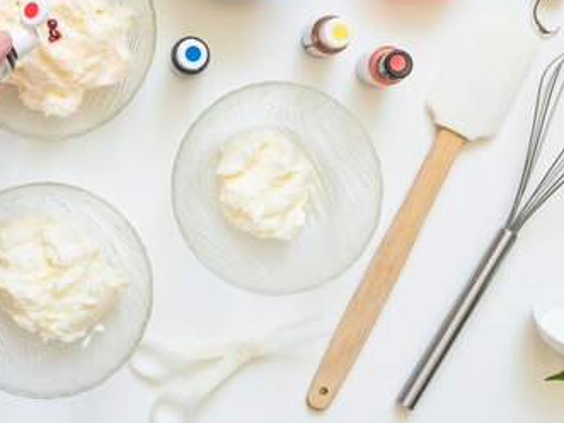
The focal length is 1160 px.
- What's the physical length of the silicone spatula at (457, 123)?
- About 27 cm.
- What depth would a depth sensor at the camera report for the glass bowl at (24, 347)?
- About 68 cm.
- Tell me the distance from the viewpoint to the wire whisk at (558, 169).
- About 73 cm.
